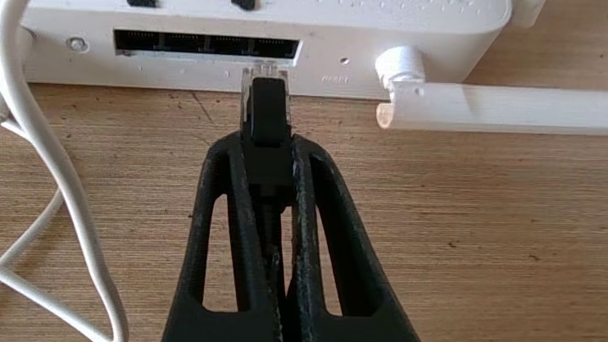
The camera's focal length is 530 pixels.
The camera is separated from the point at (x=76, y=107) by 6 in.
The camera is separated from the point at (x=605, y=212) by 7 in.
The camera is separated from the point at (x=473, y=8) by 7 in.
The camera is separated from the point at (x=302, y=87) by 7 in.
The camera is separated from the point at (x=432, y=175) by 7 in.
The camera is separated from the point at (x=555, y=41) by 9 in.
